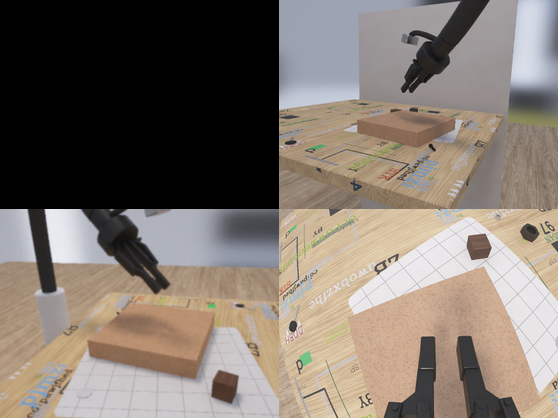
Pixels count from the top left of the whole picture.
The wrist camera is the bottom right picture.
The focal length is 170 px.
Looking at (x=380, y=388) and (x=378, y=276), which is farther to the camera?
(x=378, y=276)

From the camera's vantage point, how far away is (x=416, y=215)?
0.31m

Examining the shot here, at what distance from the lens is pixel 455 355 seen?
0.20 m

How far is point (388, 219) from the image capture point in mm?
317

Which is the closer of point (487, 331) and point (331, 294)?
point (487, 331)

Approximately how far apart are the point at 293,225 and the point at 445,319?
1.741 ft

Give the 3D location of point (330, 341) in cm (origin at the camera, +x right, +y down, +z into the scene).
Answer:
(-15.0, 4.7, 26.6)

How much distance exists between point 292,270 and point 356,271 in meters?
0.20

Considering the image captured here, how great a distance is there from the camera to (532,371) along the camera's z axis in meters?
0.21

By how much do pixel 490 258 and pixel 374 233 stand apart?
0.742 ft

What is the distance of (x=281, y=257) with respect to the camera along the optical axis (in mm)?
353

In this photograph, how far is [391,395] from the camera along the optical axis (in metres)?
0.20

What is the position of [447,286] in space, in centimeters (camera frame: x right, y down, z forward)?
(3.7, -3.6, 22.2)

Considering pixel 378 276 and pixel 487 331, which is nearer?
pixel 487 331

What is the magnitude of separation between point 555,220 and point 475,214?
206mm

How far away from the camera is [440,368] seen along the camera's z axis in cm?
19.6

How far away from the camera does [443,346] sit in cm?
20.3
